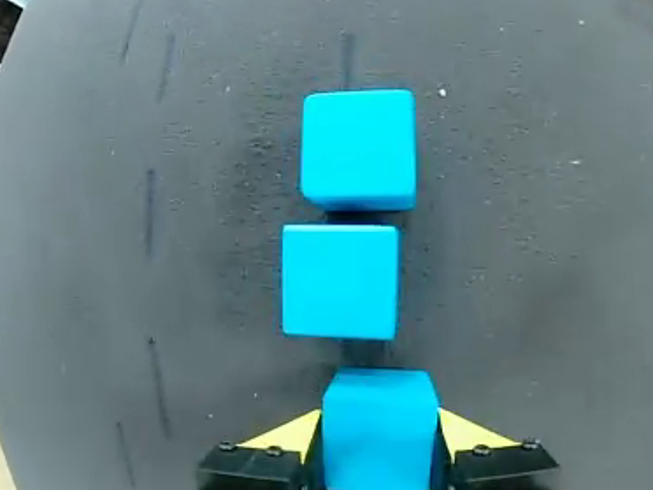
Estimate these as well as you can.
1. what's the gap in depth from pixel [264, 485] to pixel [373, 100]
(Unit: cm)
around 2.9 cm
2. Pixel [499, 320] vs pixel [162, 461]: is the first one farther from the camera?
no
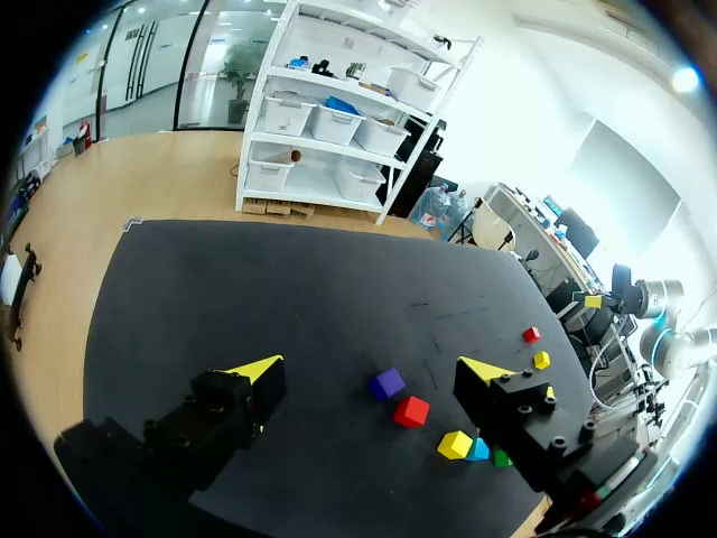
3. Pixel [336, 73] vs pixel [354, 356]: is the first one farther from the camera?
yes
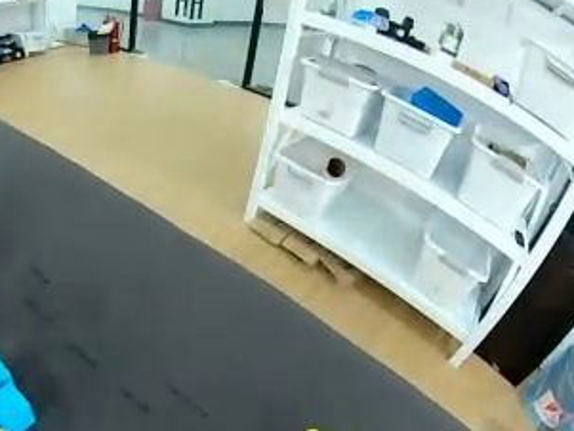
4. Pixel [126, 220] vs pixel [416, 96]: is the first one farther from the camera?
no
